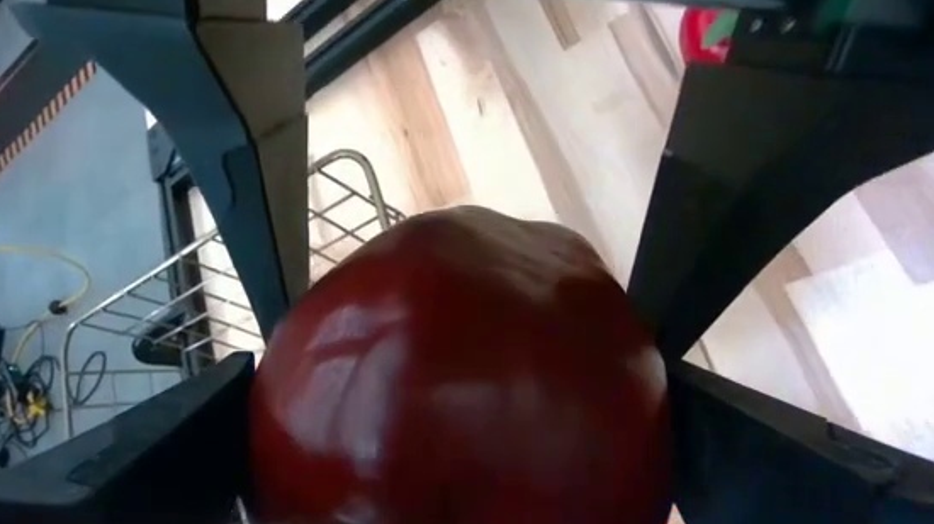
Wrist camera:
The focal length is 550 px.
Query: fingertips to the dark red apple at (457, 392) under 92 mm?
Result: yes
